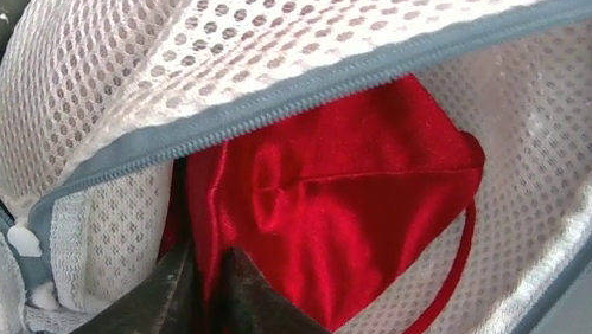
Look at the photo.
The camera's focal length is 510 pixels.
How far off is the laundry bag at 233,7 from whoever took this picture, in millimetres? 106 mm
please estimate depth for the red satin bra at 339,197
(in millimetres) 182 mm
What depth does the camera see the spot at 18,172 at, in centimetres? 13.7 cm
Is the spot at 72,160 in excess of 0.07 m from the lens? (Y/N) Y
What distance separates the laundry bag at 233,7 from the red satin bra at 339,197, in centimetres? 9.2 cm
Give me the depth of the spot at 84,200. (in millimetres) 121 mm
